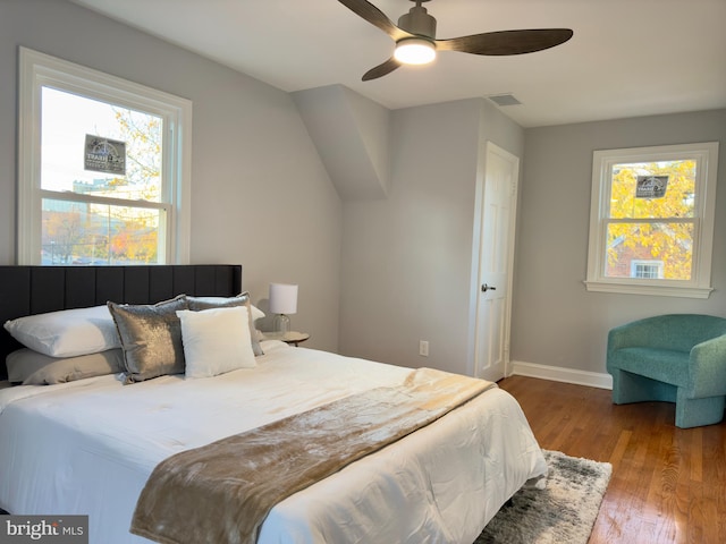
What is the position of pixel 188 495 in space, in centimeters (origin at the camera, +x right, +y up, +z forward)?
(-50, -64, 146)

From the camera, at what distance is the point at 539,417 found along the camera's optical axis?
390cm

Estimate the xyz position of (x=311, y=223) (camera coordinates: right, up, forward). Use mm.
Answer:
(-455, 425, 4480)

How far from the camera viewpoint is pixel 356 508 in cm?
147

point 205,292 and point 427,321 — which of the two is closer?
point 205,292

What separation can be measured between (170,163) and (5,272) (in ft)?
4.01

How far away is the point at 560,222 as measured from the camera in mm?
4977

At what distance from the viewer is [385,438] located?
1.80 metres

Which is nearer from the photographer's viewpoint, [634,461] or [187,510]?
[187,510]

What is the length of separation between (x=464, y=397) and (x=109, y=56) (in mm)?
2677

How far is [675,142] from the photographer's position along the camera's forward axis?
443 centimetres

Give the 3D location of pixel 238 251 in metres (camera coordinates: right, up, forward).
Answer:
(-0.92, 0.16, 3.78)

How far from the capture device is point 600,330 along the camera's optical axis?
15.7 ft

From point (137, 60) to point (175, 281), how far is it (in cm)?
134

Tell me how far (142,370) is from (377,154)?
2.74 meters

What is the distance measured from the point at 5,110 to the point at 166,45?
1.08 metres

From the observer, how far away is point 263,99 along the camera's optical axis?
3.90 m

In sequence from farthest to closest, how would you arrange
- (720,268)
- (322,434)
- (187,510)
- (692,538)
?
(720,268), (692,538), (322,434), (187,510)

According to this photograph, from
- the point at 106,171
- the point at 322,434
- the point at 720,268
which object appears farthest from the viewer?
the point at 720,268

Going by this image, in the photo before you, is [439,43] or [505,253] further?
[505,253]

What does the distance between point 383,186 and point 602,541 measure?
3.13 metres

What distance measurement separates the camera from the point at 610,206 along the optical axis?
476cm

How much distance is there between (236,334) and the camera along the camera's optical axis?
269 cm
